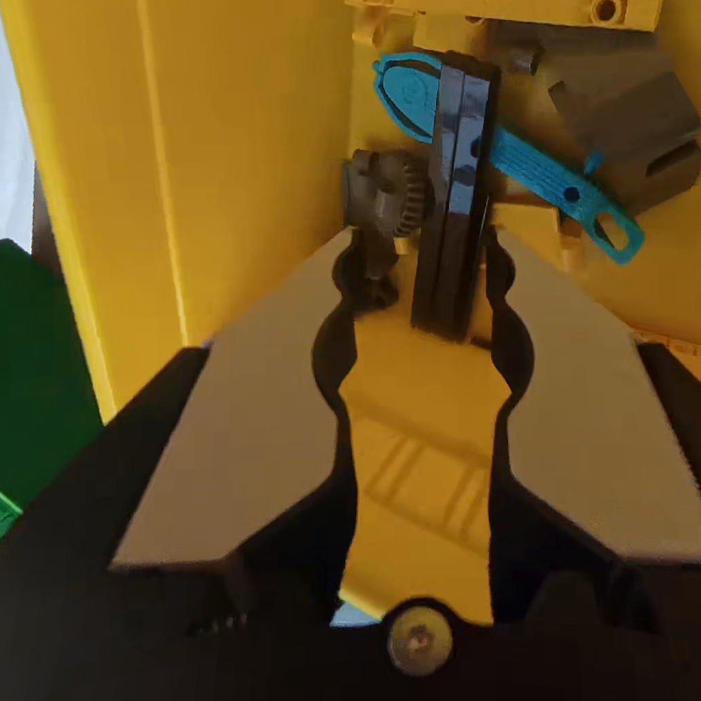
[request] I want to know how far the black bar at (454, 196) is from the camera.
a) 17 cm
b) 8 cm
[reply] a
[request] Find out if point (152, 131) is farther than 20 cm from the camera
a) Yes
b) No
[reply] b
[request] Guess how far the dark gear at (383, 196) is from the lens.
a) 66 cm
b) 17 cm
c) 33 cm
d) 131 cm
[reply] b
[request] Find the depth of point (534, 519).
a) 14 cm
b) 2 cm
c) 7 cm
d) 4 cm
[reply] c
[request] depth from camera for point (193, 328)
a) 38 cm
b) 84 cm
c) 17 cm
[reply] c
